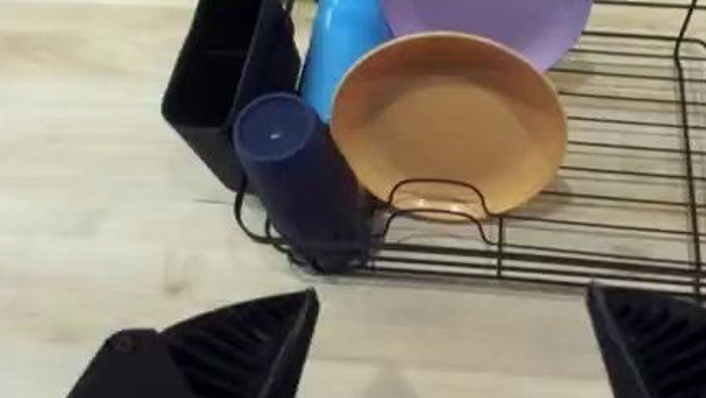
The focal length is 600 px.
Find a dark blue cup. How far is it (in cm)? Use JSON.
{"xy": [297, 170], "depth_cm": 37.2}
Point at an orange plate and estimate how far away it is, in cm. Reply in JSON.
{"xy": [445, 120], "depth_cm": 45.3}
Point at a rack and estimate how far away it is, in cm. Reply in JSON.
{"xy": [650, 170], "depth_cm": 54.2}
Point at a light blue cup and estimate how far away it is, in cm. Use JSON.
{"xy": [347, 38], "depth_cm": 49.9}
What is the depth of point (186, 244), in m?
0.517
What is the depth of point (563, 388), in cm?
46.2
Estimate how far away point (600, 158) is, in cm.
54.9
